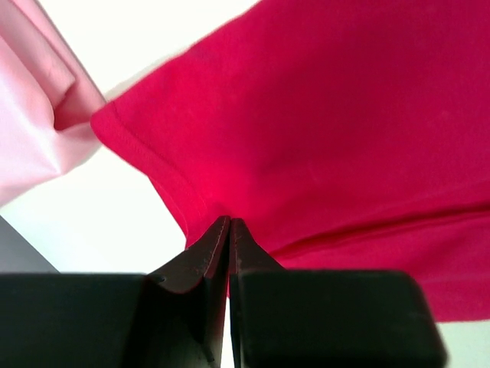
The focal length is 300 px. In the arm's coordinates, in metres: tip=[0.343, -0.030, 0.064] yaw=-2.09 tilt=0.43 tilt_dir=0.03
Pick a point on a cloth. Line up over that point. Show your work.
Cloth: pixel (50, 97)
Going straight down, the gripper lands at: (248, 185)
Gap right in the image ≈ -0.110 m
Gap up in the image ≈ 0.051 m
Image right, in the arm's axes = (cos(yaw), sin(yaw)) = (cos(-2.09), sin(-2.09)) = (-0.496, -0.868)
Image up, in the arm's axes = (-sin(yaw), cos(yaw)) = (0.868, -0.496)
Move = gap right * image right + gap up * image up = -0.110 * (-0.496, -0.868) + 0.051 * (0.868, -0.496) = (0.099, 0.070) m
Goal = tip + move = (0.343, -0.030) + (0.099, 0.070) = (0.442, 0.040) m
Length of the move = sqrt(0.099^2 + 0.070^2) = 0.121 m
Lined up before moving (within 0.02 m)? 0.121 >= 0.02, so no
